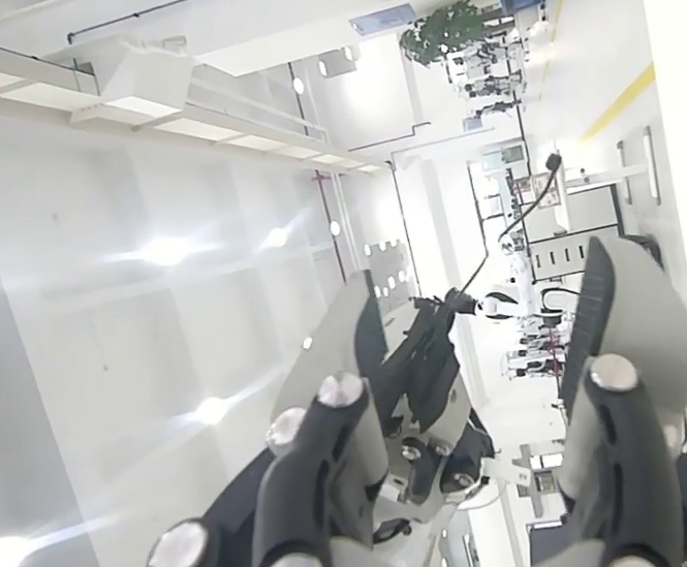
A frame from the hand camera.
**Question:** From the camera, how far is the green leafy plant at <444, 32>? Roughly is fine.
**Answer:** 5.2 m

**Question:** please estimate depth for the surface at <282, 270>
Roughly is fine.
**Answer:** 7.0 m

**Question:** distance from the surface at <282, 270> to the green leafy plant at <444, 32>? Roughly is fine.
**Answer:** 3.8 m

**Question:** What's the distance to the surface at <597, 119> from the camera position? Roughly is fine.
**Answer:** 3.4 m

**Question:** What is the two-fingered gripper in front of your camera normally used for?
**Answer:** It is normally used for grasping and holding objects.

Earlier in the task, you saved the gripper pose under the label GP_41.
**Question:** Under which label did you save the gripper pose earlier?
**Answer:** It was saved as GP_41.

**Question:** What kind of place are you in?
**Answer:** You are in a large, bright indoor space with white walls and ceiling lights, like a lab or workshop.

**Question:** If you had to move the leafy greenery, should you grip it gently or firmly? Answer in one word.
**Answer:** Gently

